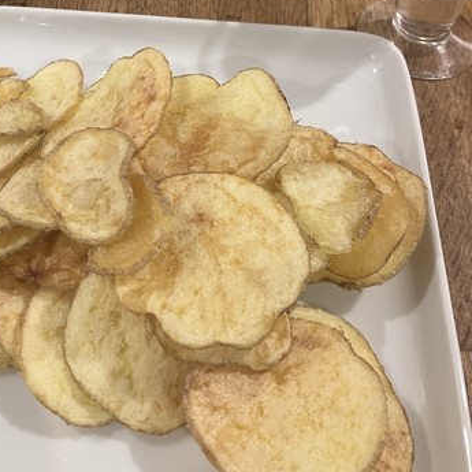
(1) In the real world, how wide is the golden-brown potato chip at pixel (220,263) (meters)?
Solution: 0.052 m
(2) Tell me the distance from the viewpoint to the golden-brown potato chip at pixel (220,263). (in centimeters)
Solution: 30.5 cm
